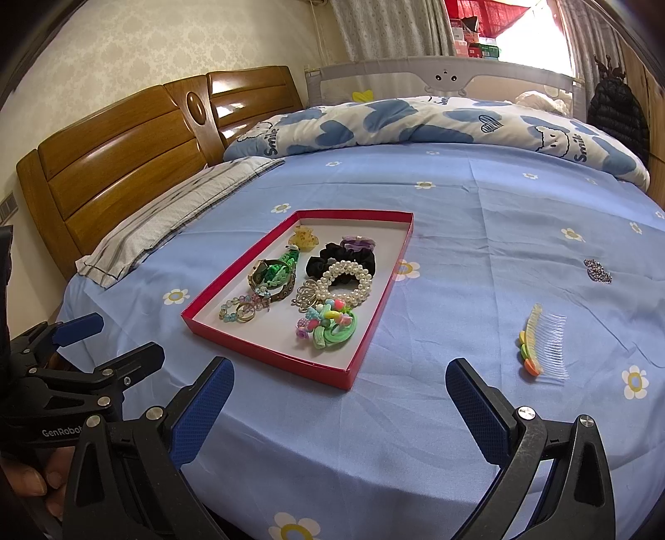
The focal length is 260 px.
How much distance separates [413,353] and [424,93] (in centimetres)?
166.8

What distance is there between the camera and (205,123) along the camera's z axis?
3.084 feet

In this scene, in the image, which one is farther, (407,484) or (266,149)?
(266,149)

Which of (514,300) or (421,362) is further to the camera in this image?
(514,300)

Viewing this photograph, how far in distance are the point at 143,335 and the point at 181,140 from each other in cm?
101.7

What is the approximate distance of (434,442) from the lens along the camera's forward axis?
14.5 cm

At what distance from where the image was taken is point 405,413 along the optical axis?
6.69 inches

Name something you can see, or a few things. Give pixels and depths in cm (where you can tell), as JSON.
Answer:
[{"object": "rhinestone clip", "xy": [597, 270]}, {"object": "pearl bracelet", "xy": [345, 278]}, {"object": "red tray", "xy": [270, 353], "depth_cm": 20.3}, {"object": "comb clip", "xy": [540, 341], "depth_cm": 18.5}]

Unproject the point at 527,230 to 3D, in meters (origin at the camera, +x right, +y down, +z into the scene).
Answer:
(0.311, -0.090, 0.330)

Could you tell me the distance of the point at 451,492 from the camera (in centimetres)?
11.2

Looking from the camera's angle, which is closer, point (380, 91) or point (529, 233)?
point (529, 233)

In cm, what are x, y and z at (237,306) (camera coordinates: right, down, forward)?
(-12.4, 2.6, 29.9)

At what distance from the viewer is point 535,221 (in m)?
0.35

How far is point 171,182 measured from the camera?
2.836 feet

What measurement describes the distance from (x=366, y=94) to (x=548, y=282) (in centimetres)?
169.8

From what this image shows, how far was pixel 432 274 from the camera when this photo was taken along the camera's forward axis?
11.59 inches

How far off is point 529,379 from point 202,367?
0.31m

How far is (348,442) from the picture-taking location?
0.517 ft
